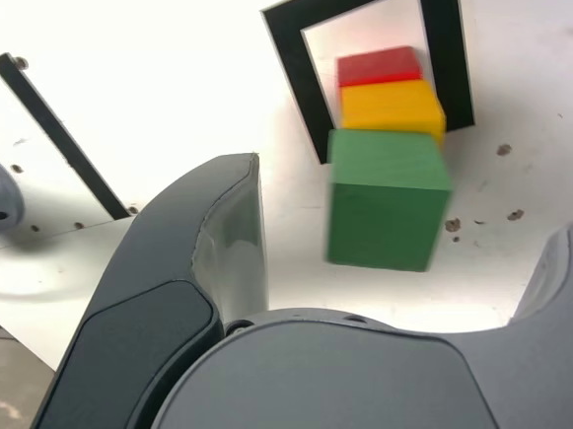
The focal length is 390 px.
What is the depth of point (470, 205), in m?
0.27
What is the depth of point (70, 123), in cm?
28.5
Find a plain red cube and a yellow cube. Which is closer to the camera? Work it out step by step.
Plain red cube: at (393, 64), depth ≈ 19.5 cm
Yellow cube: at (405, 106), depth ≈ 16.5 cm
Comparison: 16.5 < 19.5
Closer: yellow cube
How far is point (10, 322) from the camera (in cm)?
49.1
